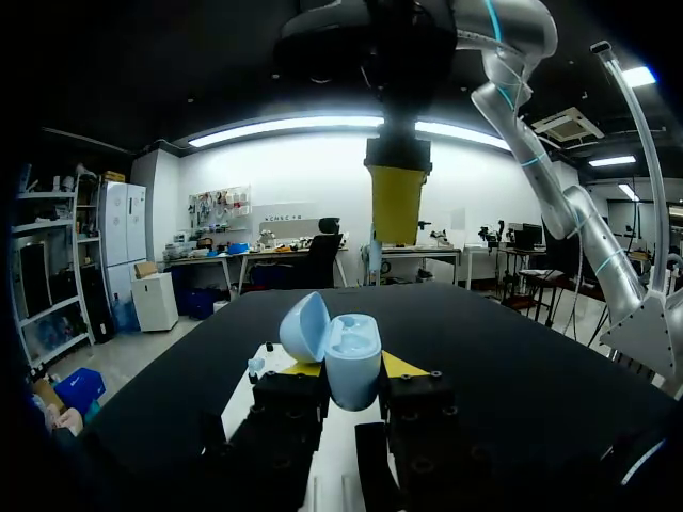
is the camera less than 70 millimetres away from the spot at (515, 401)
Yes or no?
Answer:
no
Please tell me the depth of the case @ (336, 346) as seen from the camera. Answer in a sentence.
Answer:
Its depth is about 90 millimetres.
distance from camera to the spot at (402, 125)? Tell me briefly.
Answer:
Roughly 78 millimetres.
